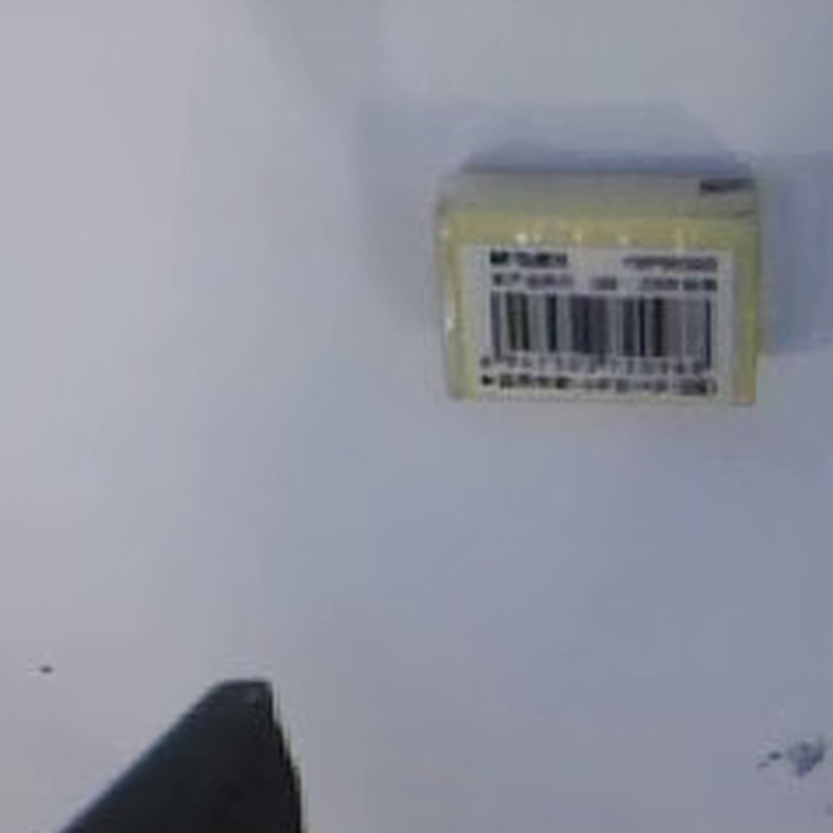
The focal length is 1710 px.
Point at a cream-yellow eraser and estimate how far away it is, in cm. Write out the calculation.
Location: (593, 288)
Edge pixels: (444, 283), (759, 291)
Apparent size = √((759 − 444)² + (291 − 283)²) = 315 px
Physical size ≈ 3.2 cm
Depth = focal length × physical size ÷ apparent size = 1710 × 3.2 ÷ 315 = 17.4 cm
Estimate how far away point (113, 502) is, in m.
0.204
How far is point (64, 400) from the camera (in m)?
0.197
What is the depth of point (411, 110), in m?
0.176
